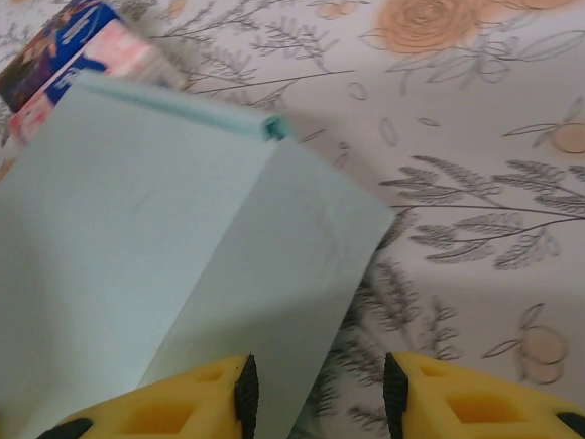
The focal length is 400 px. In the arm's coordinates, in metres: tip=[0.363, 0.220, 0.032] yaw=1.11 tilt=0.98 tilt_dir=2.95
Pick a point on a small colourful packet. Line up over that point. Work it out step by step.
Small colourful packet: pixel (62, 50)
Spot straight below the gripper: (346, 380)
Offset right in the picture ≈ -0.131 m
Offset up in the picture ≈ 0.158 m
Picture right, in the arm's axes = (cos(yaw), sin(yaw)) = (cos(1.11), sin(1.11)) = (0.445, 0.896)
Picture up, in the arm's axes = (-sin(yaw), cos(yaw)) = (-0.896, 0.445)
Move = offset right × picture right + offset up × picture up = -0.131 × (0.445, 0.896) + 0.158 × (-0.896, 0.445) = (-0.200, -0.047) m
Goal = tip + move = (0.363, 0.220) + (-0.200, -0.047) = (0.163, 0.173) m
Distance to move = √((-0.200)² + (-0.047)²) = 0.205 m
Lined up to begin with (within 0.02 m)? 0.205 ≥ 0.02, so no
